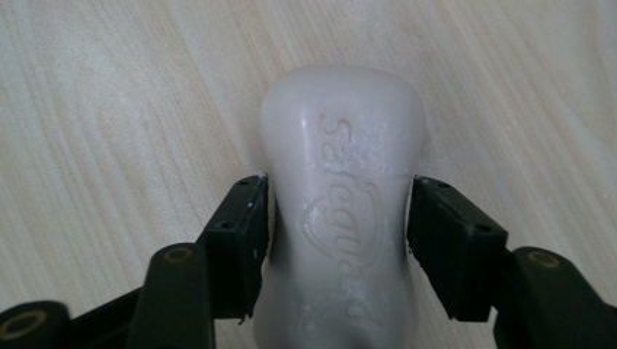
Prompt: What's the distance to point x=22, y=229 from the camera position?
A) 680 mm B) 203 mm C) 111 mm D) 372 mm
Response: C)

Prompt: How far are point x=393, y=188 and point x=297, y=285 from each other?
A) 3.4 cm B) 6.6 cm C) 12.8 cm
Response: A)

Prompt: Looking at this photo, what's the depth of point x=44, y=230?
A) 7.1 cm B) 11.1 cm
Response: B)

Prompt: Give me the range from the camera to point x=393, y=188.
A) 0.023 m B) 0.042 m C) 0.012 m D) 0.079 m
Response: D)

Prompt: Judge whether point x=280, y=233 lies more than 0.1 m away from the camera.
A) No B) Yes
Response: A)

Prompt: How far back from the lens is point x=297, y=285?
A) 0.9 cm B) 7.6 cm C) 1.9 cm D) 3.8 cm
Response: B)

